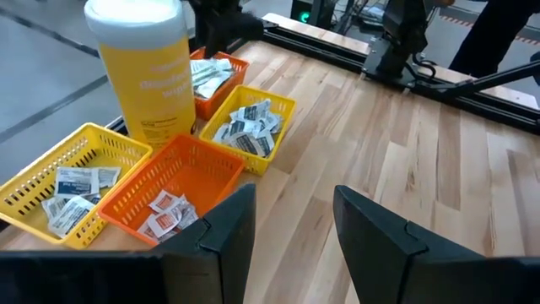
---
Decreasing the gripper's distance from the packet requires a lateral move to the left.
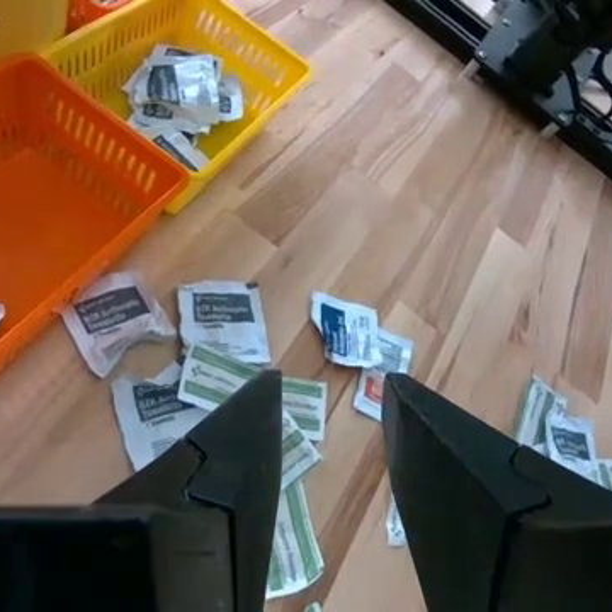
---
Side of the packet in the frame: left.
